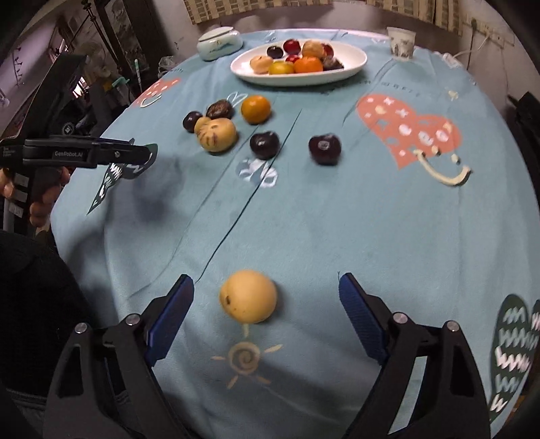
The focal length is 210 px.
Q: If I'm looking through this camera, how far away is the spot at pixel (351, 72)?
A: The camera is 0.24 meters from the spot at pixel (351, 72).
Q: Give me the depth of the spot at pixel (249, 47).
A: Estimated at 0.44 meters.
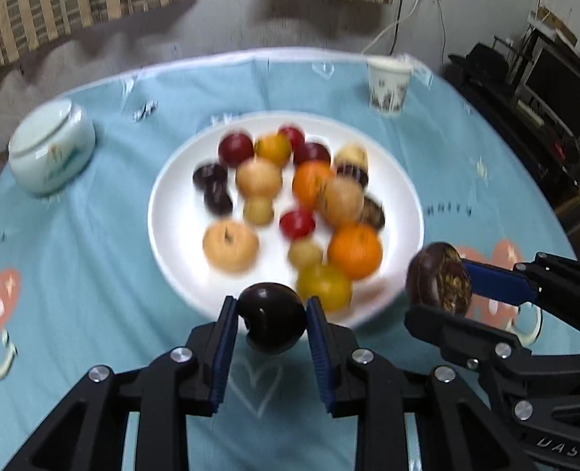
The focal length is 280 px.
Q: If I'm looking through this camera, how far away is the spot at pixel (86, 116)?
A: The camera is 0.27 meters from the spot at pixel (86, 116).
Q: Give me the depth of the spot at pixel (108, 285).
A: Estimated at 0.21 meters.
